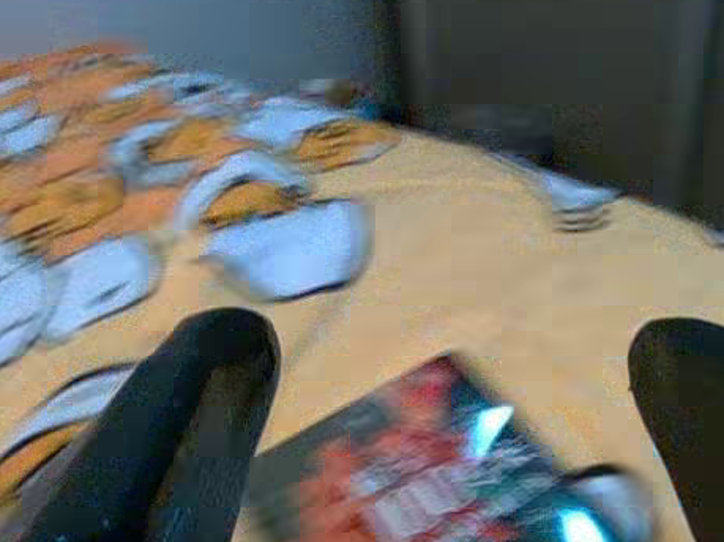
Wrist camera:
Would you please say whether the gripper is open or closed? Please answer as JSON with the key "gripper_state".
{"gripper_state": "open"}

What is the distance between the camera and the spot at pixel column 448, row 534? Round it.
27cm.

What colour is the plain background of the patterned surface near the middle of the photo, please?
Tan or light beige

what depth is point column 669, row 385 at
Round it.
9cm.

Quick one: depth of point column 251, row 98? Round it.
81cm.

What is the Euclidean distance between the spot at pixel column 448, row 534 and point column 317, row 437? Round it.
8cm.

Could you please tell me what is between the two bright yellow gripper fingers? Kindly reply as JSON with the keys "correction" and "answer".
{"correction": "The gripper fingers are black, not bright yellow.", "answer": "A glossy, flat-looking item with a printed picture is between them, near the bottom of the photo."}

